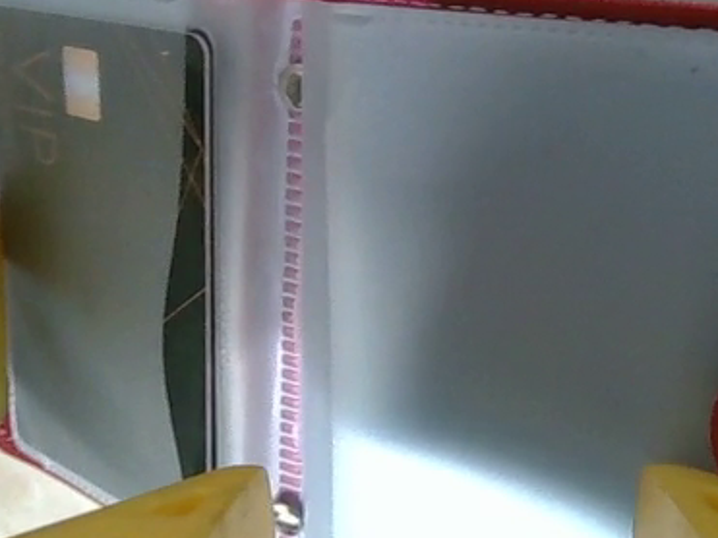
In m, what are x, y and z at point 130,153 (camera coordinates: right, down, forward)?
(-0.036, -0.019, 0.125)

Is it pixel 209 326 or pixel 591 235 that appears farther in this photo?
pixel 209 326

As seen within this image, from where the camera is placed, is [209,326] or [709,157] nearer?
[709,157]

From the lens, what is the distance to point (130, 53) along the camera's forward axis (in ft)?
0.392

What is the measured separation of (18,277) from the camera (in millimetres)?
151

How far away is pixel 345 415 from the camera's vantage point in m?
0.121

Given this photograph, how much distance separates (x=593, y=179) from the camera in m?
0.089

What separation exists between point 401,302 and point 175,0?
55 mm

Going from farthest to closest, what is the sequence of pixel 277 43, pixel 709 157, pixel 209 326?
pixel 209 326 > pixel 277 43 > pixel 709 157

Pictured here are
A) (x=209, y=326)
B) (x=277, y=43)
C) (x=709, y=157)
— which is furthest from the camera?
(x=209, y=326)

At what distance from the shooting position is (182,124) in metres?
0.118

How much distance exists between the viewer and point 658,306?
0.292 feet

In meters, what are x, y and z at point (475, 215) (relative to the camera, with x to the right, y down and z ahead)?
(0.015, -0.007, 0.099)

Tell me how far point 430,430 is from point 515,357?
19mm

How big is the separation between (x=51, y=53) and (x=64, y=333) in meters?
0.051

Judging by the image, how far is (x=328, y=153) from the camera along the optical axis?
10.8cm

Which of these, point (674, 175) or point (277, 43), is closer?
point (674, 175)

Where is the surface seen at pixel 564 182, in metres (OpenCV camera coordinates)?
(0.025, -0.010, 0.091)

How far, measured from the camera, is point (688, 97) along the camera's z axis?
3.17 inches

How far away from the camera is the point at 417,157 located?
3.95 inches

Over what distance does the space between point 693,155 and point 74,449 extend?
0.429 ft

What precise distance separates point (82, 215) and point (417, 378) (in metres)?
0.065

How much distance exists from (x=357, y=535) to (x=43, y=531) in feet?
0.191
